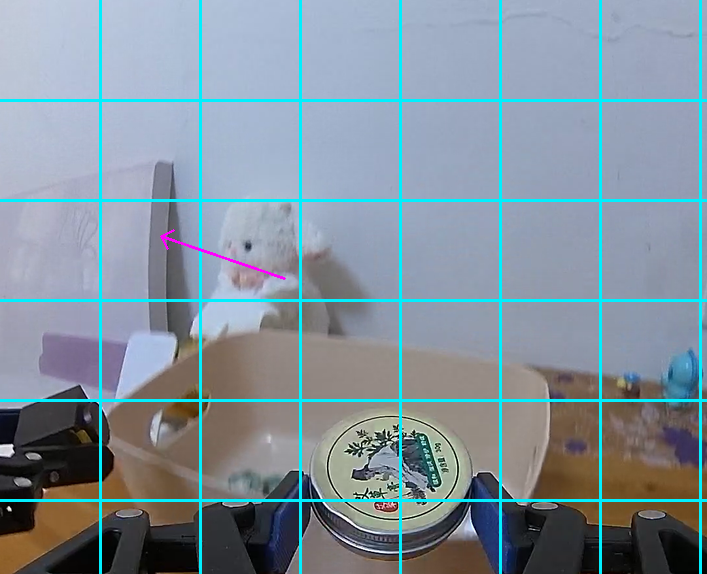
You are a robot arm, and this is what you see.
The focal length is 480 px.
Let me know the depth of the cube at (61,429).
The camera's distance to the cube at (61,429) comes out to 18.6 centimetres.
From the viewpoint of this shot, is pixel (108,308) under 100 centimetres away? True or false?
true
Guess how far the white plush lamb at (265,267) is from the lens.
Seen from the camera, the white plush lamb at (265,267) lies at a depth of 61.0 centimetres.
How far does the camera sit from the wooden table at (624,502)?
Relative to the camera, the wooden table at (624,502) sits at a depth of 35.1 centimetres.
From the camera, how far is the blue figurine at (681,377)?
The z-distance from the camera to the blue figurine at (681,377) is 48.3 centimetres.
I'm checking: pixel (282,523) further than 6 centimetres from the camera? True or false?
true
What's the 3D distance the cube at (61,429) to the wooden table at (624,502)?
A straight line from the cube at (61,429) to the wooden table at (624,502) would be 42.5 centimetres long.
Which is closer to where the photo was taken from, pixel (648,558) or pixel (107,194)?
Of pixel (648,558) and pixel (107,194), the lower depth value goes to pixel (648,558).
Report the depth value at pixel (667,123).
The camera is separated from pixel (667,123) by 47.7 centimetres.
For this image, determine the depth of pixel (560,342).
Seen from the camera, pixel (560,342) lies at a depth of 60.2 centimetres.
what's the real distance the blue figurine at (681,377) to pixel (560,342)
The distance separating the blue figurine at (681,377) and pixel (560,342) is roughly 17.0 centimetres.
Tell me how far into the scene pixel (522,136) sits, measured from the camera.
The estimated depth of pixel (522,136) from the camera is 55.4 centimetres.
